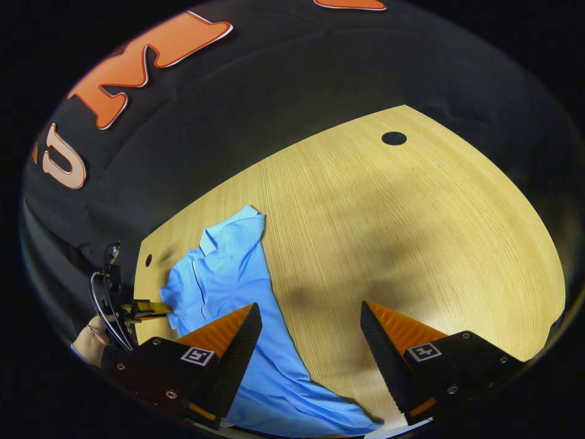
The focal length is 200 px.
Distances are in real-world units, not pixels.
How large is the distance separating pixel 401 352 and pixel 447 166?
34.2 centimetres

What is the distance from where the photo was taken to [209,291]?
0.337 metres

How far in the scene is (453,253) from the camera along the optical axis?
189 millimetres

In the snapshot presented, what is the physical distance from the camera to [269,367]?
0.679 ft

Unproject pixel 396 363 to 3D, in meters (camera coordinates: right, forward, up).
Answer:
(0.047, 0.057, -0.076)

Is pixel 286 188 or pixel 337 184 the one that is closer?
pixel 337 184

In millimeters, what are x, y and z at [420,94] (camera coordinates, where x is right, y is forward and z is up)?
(326, 326, 377)

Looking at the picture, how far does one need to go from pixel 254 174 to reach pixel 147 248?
556 millimetres

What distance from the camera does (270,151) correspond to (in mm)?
497

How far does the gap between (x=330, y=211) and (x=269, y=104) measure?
0.948 ft

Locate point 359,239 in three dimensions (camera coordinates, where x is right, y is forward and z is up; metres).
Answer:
(0.096, 0.269, -0.033)

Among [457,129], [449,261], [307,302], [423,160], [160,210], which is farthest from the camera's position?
[160,210]

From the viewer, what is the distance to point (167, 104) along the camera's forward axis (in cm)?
26.4

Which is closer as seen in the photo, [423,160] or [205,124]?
[423,160]

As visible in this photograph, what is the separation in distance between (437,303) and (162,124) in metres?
0.588

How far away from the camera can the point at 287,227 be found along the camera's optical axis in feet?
1.133

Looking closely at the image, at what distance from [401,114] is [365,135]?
5.57 inches

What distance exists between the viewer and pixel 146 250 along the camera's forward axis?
0.609 metres

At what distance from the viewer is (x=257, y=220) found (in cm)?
36.6

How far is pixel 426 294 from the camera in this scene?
0.182 metres

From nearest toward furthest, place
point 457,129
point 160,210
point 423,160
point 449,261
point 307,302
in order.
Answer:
point 449,261
point 307,302
point 423,160
point 457,129
point 160,210

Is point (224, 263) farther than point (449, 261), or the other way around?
point (224, 263)

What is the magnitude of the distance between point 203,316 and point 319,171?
0.407 metres
